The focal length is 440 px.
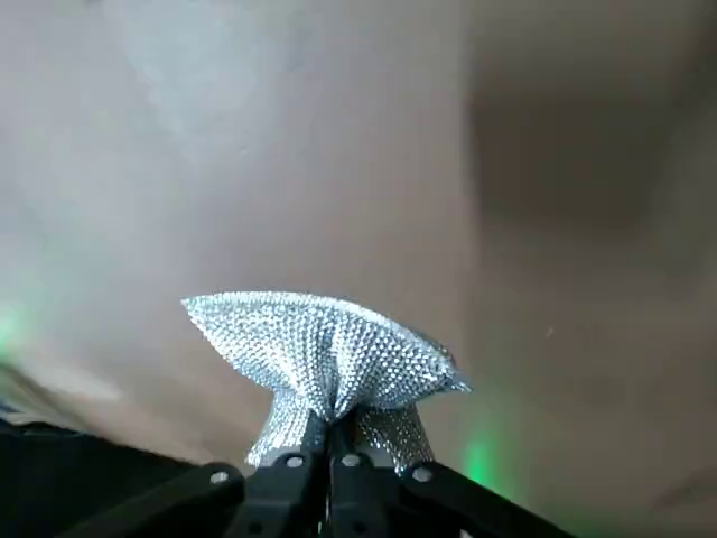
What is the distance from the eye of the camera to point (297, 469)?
0.342 ft

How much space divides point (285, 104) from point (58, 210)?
201 mm

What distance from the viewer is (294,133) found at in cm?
18.6

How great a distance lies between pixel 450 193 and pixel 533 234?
0.138ft

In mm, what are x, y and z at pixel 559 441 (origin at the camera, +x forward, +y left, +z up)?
(339, -157, -134)

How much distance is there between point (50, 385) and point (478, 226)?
723 mm

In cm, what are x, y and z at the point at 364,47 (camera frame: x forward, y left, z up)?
(15.1, -0.2, 7.8)

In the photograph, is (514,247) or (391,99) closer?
(391,99)

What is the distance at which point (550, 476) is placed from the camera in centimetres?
39.8

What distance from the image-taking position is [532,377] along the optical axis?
0.280 m

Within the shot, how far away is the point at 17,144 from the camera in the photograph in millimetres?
244

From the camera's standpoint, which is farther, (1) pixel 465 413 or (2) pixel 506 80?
(1) pixel 465 413

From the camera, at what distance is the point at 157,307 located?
0.354 metres

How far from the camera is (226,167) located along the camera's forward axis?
0.698 feet

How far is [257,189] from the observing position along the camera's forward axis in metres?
0.219

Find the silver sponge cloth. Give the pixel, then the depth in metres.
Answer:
[324,359], 0.130 metres

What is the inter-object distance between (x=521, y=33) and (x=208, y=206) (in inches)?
6.87

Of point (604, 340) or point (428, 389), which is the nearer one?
point (428, 389)
